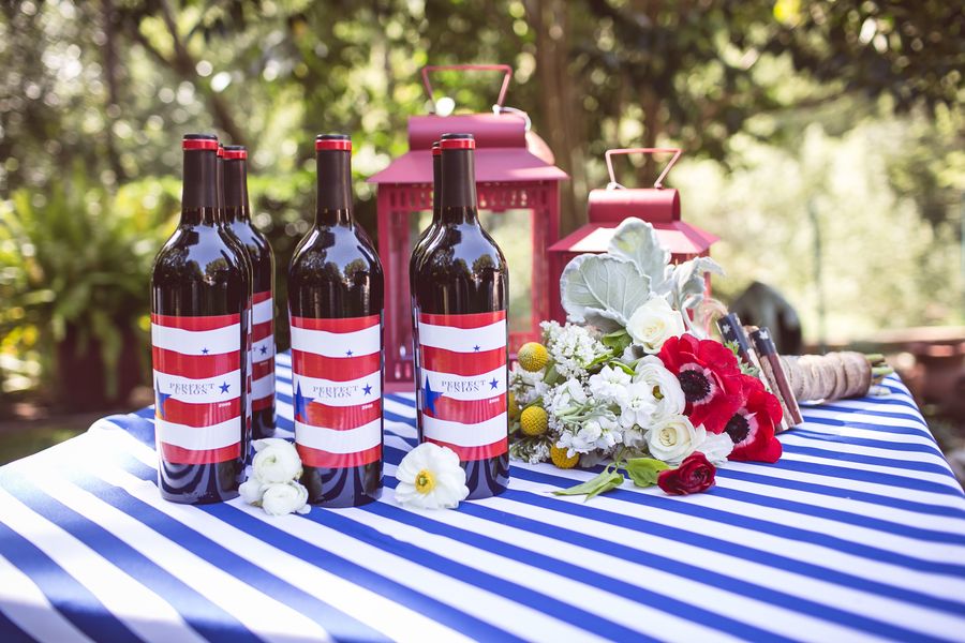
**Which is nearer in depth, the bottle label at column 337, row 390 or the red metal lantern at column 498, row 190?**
the bottle label

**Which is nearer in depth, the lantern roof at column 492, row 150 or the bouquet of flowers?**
the bouquet of flowers

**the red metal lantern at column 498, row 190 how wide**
approximately 19.9 cm

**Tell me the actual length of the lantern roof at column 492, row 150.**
approximately 19.6 cm

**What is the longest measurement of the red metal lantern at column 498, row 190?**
approximately 37.1 cm

